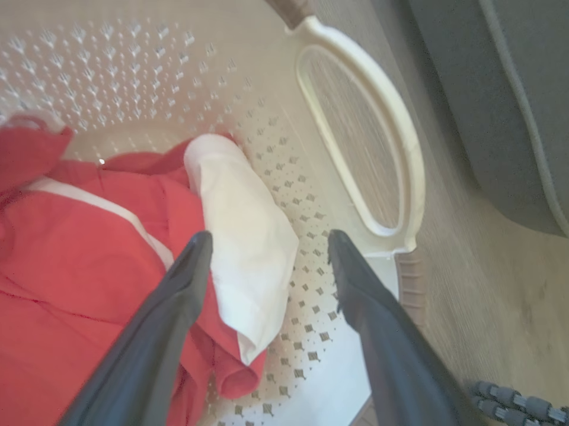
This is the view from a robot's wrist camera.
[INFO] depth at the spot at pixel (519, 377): 0.503 meters
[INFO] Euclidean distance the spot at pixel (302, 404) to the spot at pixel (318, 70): 0.340 meters
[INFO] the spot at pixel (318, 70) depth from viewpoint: 0.349 meters
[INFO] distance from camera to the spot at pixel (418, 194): 0.123 meters
